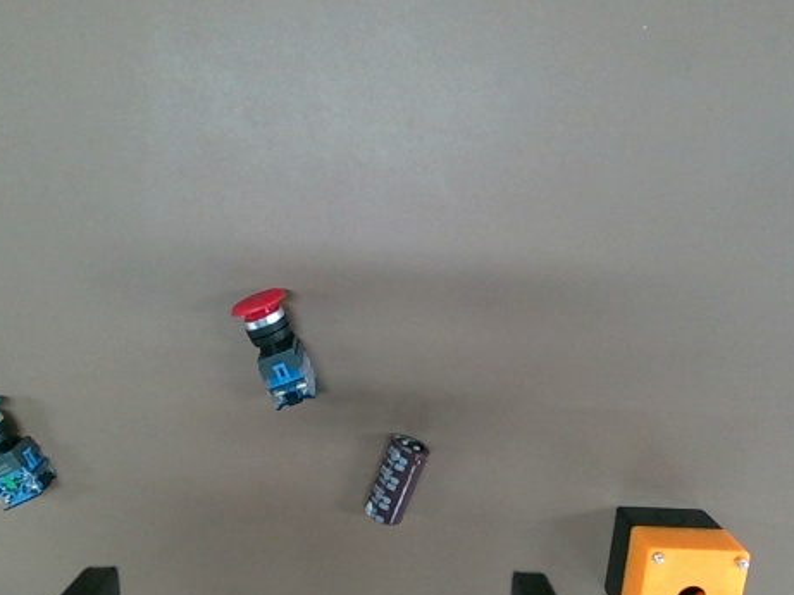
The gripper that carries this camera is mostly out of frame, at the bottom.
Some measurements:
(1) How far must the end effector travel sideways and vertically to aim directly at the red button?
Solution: left 60 millimetres / up 52 millimetres
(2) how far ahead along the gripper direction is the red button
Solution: approx. 293 millimetres
